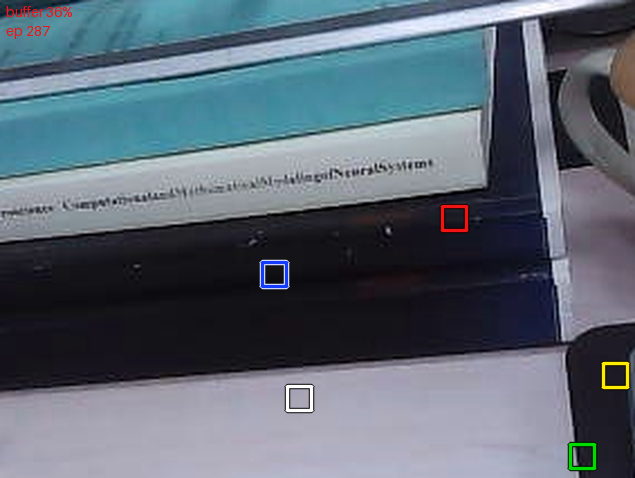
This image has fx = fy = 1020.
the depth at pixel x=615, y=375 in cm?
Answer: Approx. 32.7 centimeters.
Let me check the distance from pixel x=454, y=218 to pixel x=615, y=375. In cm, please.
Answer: Approx. 7.5 centimeters.
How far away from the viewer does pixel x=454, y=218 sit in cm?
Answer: Approx. 34.9 centimeters.
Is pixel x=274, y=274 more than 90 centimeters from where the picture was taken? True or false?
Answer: False.
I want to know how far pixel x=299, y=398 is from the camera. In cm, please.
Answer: Approx. 35.5 centimeters.
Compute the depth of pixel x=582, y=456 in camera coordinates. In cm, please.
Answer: Approx. 30.0 centimeters.
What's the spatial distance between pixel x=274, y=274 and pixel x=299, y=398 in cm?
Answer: Approx. 4.6 centimeters.
